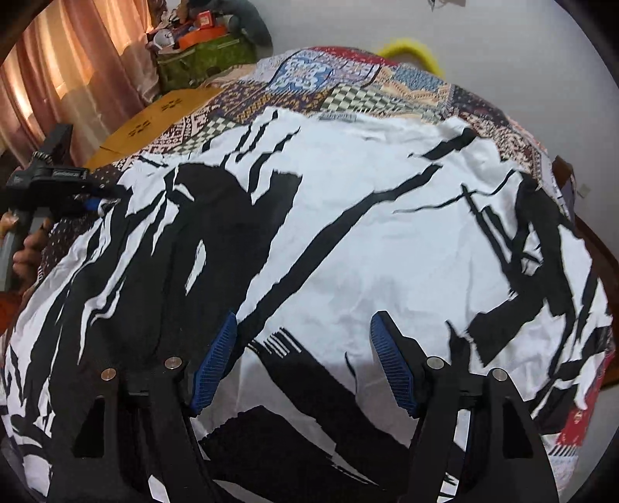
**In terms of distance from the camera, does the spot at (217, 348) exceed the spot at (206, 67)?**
no

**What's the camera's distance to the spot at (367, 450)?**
about 8.7 centimetres

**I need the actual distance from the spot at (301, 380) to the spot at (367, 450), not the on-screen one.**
about 5.2 centimetres

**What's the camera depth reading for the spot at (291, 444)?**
about 8.8 centimetres

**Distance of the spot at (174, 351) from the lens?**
about 11.1 centimetres

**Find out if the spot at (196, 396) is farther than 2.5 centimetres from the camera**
yes

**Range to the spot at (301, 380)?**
about 10.9 centimetres

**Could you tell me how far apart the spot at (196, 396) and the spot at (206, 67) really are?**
about 153.7 centimetres

